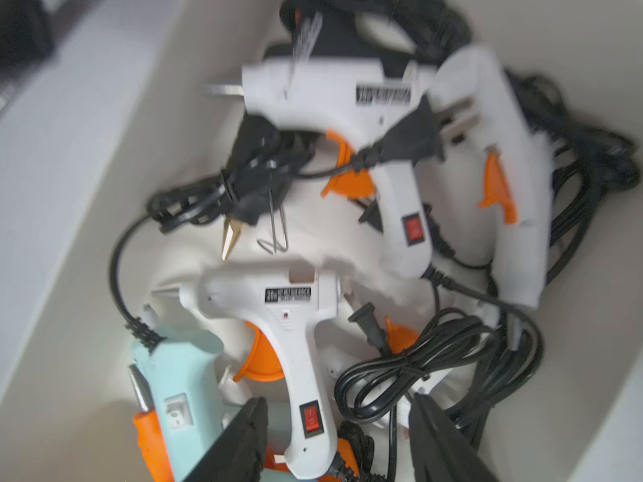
1. To separate the light blue glue gun at pixel (175, 375) from the white glue gun at pixel (292, 309) by inserting the gripper between them, on which side of the white glue gun at pixel (292, 309) does it enter in the image, left or right?
left
2. If the white glue gun at pixel (292, 309) had been mistakenly moved to exactly where the light blue glue gun at pixel (175, 375) is, which way would it need to go back in the image, left or right?
right
